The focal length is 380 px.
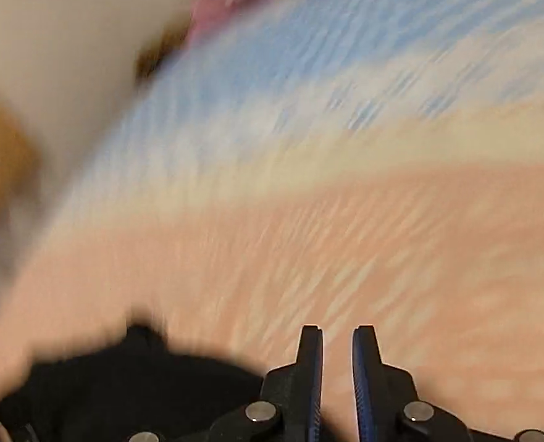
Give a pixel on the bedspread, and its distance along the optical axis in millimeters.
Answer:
[514,276], 166 millimeters

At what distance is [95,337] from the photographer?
14.70 inches

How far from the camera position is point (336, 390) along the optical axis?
182mm

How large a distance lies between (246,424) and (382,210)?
20.4 centimetres

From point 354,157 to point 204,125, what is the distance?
1.058 ft

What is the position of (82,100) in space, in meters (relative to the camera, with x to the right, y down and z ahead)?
(-1.022, -0.634, 1.769)

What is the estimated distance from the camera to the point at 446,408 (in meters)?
0.144

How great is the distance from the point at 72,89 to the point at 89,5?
553mm

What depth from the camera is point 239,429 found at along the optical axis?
2.80 inches

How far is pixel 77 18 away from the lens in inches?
67.24

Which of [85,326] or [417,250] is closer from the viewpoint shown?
[417,250]

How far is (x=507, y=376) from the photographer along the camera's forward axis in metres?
0.135

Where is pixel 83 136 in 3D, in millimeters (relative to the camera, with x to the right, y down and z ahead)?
(-992, -438, 1778)

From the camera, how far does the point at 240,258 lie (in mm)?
303

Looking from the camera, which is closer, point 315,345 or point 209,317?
point 315,345

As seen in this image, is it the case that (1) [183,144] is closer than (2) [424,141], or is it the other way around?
(2) [424,141]

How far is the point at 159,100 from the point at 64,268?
0.508m

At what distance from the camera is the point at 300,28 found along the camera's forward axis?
2.218 feet

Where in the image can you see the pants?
(112, 394)
